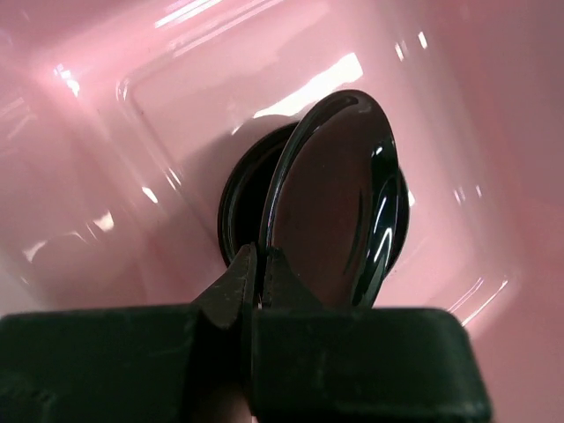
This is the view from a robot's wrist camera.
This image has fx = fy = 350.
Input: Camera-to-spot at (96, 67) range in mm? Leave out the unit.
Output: 213
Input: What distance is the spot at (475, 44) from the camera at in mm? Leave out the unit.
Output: 285
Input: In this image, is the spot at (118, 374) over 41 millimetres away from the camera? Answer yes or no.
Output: No.
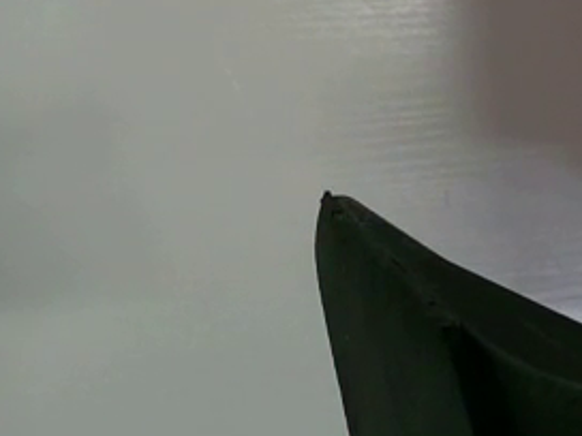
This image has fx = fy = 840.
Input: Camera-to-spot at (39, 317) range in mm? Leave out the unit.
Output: 343
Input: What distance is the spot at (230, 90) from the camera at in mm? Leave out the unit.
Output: 329
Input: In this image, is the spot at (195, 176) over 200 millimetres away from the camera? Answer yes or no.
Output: Yes.
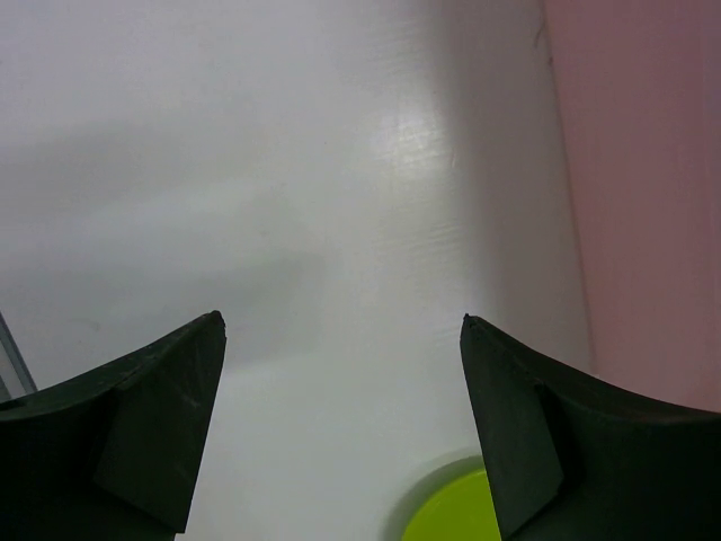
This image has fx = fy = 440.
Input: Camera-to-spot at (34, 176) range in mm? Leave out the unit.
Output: 241
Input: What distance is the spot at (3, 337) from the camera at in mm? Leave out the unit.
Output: 259
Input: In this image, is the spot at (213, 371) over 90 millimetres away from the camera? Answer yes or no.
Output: Yes.
